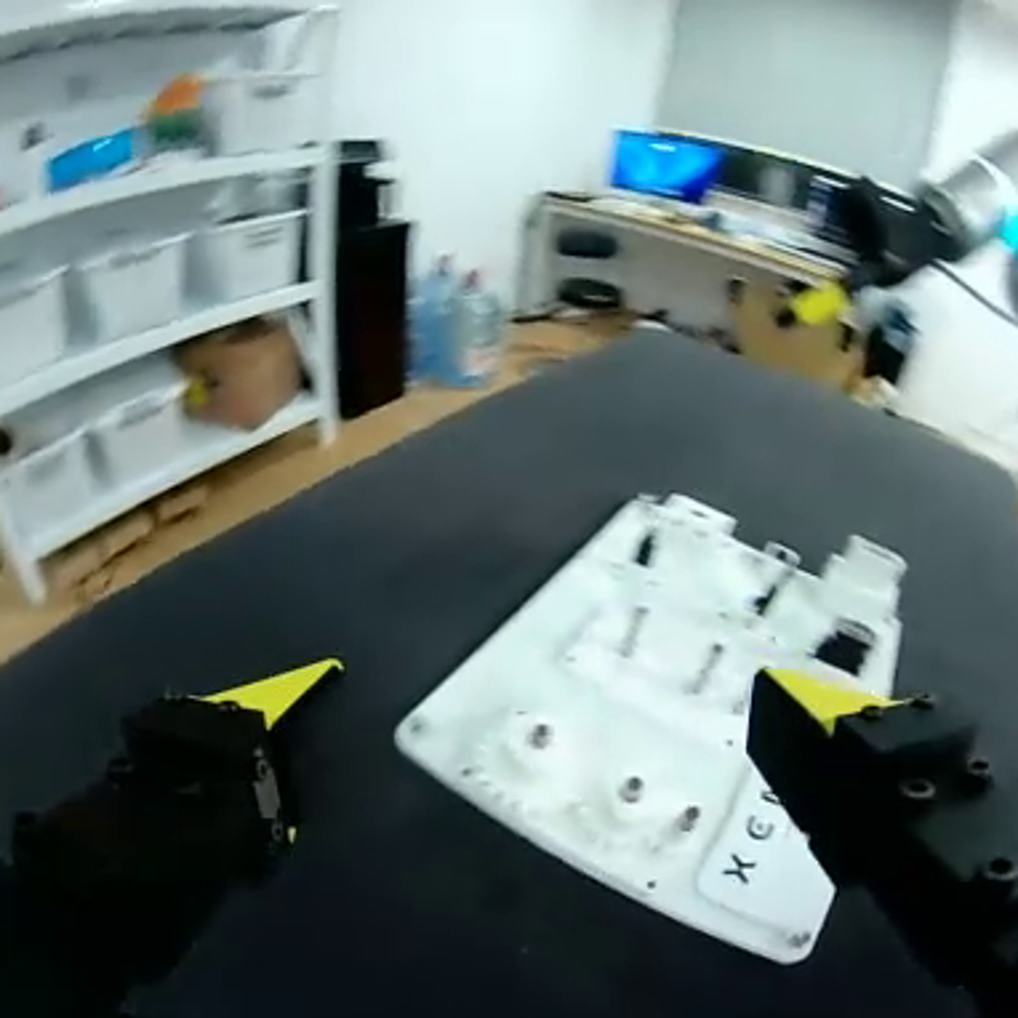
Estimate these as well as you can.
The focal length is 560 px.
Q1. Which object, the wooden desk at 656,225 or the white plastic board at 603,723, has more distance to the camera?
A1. wooden desk

